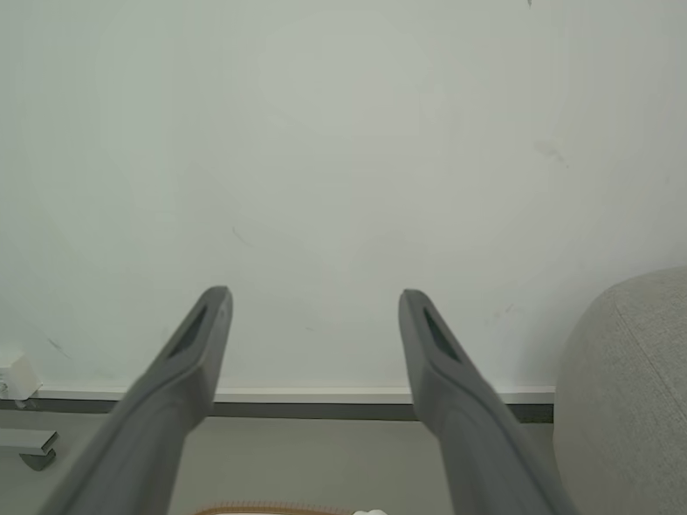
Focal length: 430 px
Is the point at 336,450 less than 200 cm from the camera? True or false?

true

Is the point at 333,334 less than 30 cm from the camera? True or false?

false

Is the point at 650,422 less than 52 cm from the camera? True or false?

true

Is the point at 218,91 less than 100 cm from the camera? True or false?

true

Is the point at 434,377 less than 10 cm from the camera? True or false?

true

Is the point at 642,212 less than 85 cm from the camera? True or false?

true

